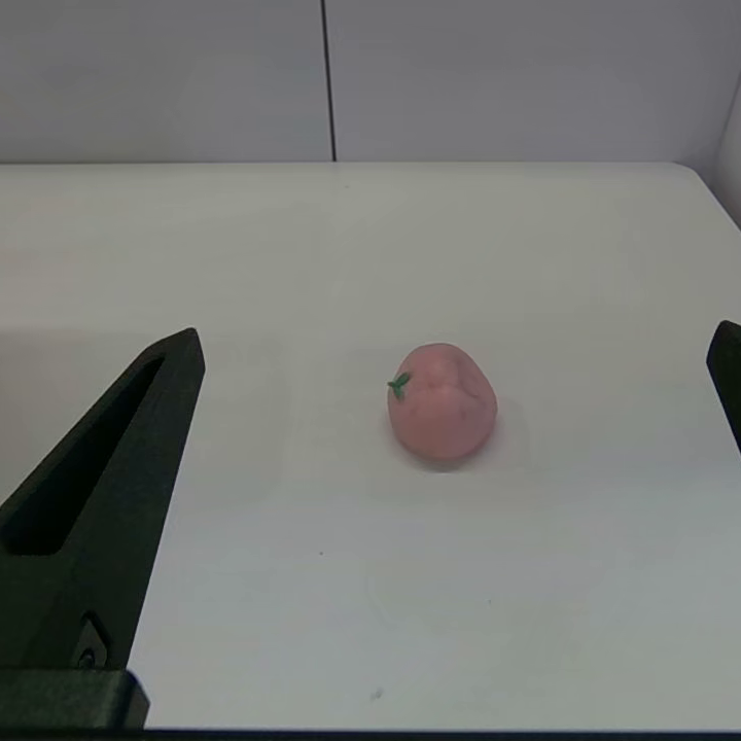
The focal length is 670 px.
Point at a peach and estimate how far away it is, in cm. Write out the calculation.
Location: (439, 392)
Edge pixels: (400, 365), (481, 446)
Span in pixels = √((481 - 400)² + (446 - 365)²) = 115 px
Real span ≈ 7.8 cm
Depth = focal length · real span / span in pixels = 670 · 7.8 / 115 = 45.4 cm
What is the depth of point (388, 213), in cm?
72.3
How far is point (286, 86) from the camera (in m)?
0.755
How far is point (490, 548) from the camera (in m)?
0.414
